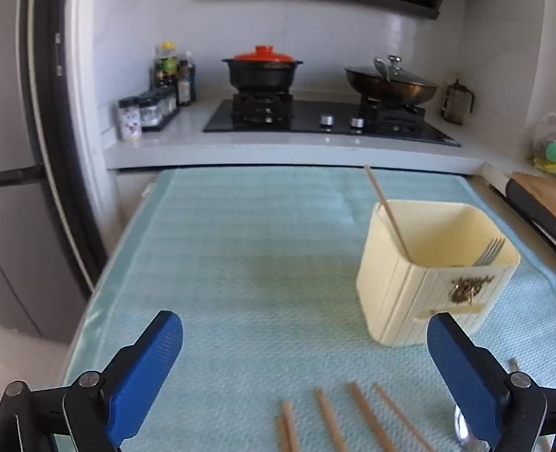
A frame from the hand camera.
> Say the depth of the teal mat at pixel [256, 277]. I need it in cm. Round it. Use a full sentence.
Measured from the camera, the teal mat at pixel [256, 277] is 41cm away.
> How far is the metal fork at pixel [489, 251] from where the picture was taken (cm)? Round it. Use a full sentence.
Measured from the camera, the metal fork at pixel [489, 251] is 31cm away.
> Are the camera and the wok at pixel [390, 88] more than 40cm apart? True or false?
true
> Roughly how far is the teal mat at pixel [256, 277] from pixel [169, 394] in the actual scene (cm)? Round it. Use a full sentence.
Measured in 3D, the distance from the teal mat at pixel [256, 277] to pixel [169, 394] is 20cm.
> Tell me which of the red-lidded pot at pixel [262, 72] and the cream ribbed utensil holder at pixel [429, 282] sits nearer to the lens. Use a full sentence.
Of the red-lidded pot at pixel [262, 72] and the cream ribbed utensil holder at pixel [429, 282], the shallower in depth is the cream ribbed utensil holder.
